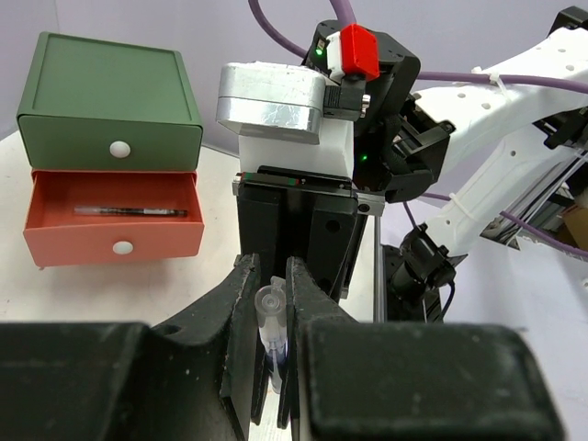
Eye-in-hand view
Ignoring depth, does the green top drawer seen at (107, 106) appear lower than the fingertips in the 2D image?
no

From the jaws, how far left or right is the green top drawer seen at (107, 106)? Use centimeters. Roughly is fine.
left 20 centimeters

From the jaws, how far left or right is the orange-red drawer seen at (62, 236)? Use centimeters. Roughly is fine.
left 23 centimeters

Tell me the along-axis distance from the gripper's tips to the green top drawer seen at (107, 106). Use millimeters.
~274 millimeters

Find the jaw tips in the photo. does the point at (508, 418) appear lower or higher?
lower

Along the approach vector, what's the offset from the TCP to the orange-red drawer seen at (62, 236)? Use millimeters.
~144 millimeters

